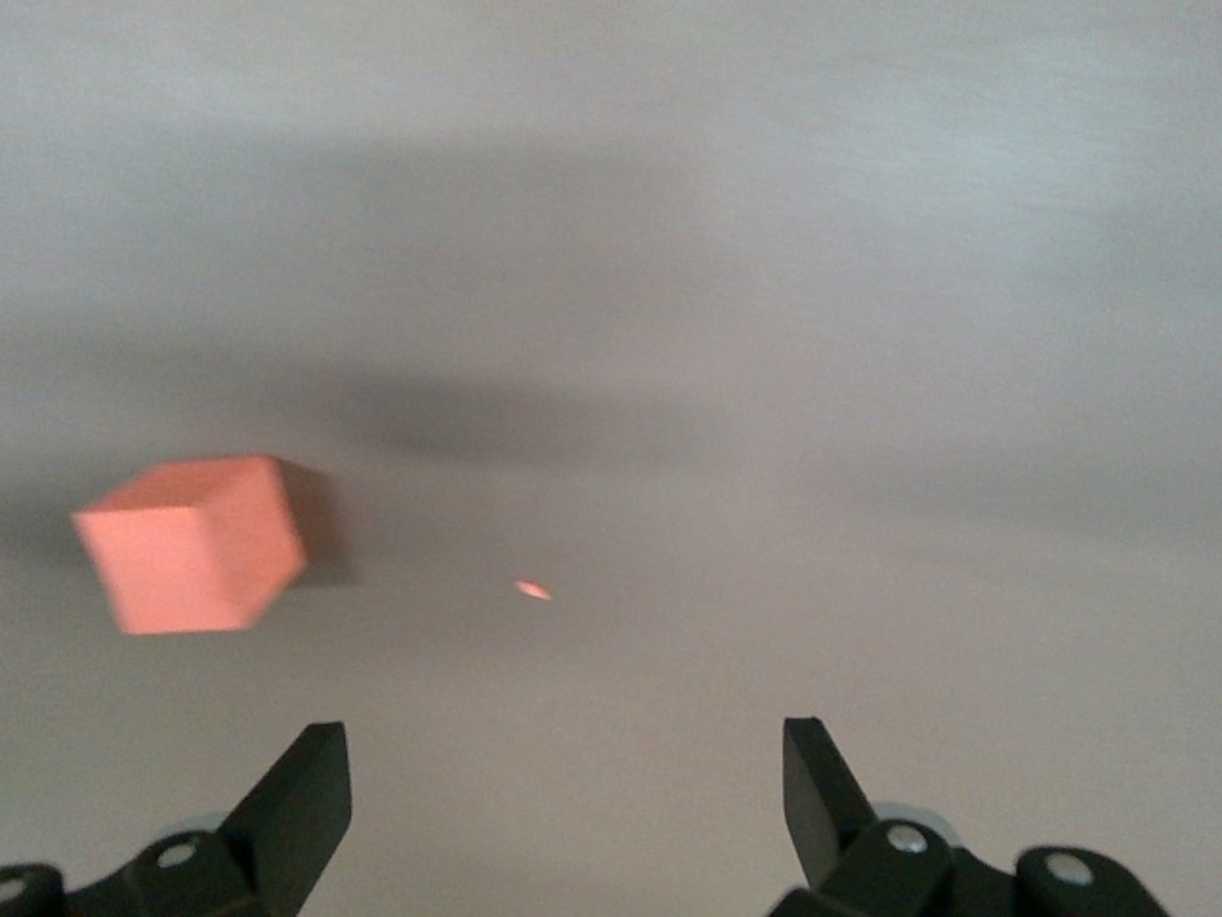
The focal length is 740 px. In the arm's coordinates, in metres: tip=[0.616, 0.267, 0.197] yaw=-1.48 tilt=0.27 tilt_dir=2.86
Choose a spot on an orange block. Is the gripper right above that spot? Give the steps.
Orange block: at (193, 545)
Spot straight below the gripper: (631, 433)
Error right in the image ≈ -0.186 m
Error up in the image ≈ -0.032 m
Image right, in the arm's axes = (cos(yaw), sin(yaw)) = (cos(-1.48), sin(-1.48)) = (0.091, -0.996)
Image up, in the arm's axes = (-sin(yaw), cos(yaw)) = (0.996, 0.091)
Move = error right × image right + error up × image up = -0.186 × (0.091, -0.996) + (-0.032) × (0.996, 0.091) = (-0.049, 0.182) m
Goal = tip + move = (0.616, 0.267) + (-0.049, 0.182) = (0.567, 0.449) m
Length of the move = √((-0.049)² + 0.182²) = 0.188 m
Lined up (within 0.02 m)? 0.188 ≥ 0.02, so no
